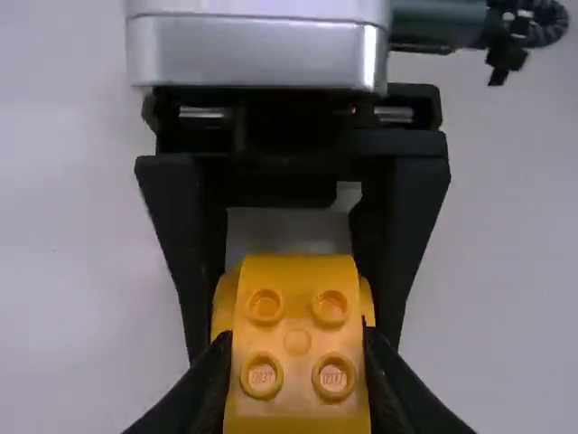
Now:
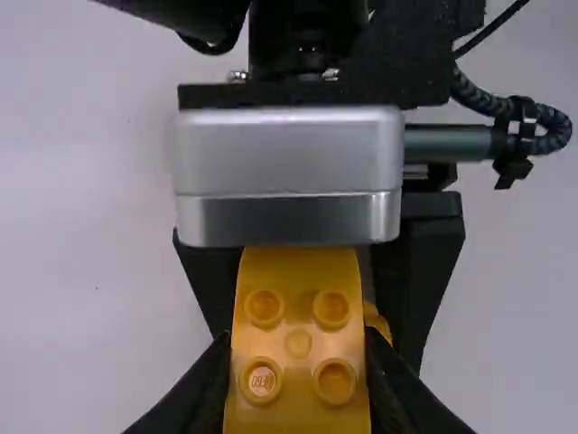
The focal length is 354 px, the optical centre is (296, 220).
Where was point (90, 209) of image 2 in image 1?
[43, 165]
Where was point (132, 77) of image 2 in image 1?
[102, 41]
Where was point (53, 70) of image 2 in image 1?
[14, 28]
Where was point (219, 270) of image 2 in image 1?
[178, 199]
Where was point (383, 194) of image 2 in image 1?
[368, 29]
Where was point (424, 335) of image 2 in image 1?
[405, 285]
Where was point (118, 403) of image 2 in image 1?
[55, 371]
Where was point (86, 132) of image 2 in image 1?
[46, 90]
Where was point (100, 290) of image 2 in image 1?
[46, 249]
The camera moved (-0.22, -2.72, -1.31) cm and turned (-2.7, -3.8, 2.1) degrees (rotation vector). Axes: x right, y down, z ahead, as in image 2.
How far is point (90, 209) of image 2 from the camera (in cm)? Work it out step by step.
Same point in image 1: (43, 165)
Lens distortion: small
Corrected for the turn = (43, 165) rotated by (2.7, 3.8, -2.1) degrees = (73, 159)
Disparity in y = 159 - 209 = -50 px
Pixels from centre = 159 - 220 = -61 px
Depth = (focal length * move down - pixels from centre * move ahead) / disparity = (354 * (-2.72) - (-61) * (-1.31)) / (-50) = (-962.88 - 79.91) / (-50) = -1042.79 / (-50) = 20.9 cm
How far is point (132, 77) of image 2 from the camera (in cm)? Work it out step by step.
Same point in image 1: (102, 41)
Lens distortion: small
Corrected for the turn = (102, 41) rotated by (2.7, 3.8, -2.1) degrees = (121, 33)
Disparity in y = 33 - 77 = -44 px
Pixels from centre = 33 - 220 = -187 px
Depth = (focal length * move down - pixels from centre * move ahead) / disparity = (354 * (-2.72) - (-187) * (-1.31)) / (-44) = (-962.88 - 244.97) / (-44) = -1207.85 / (-44) = 27.5 cm
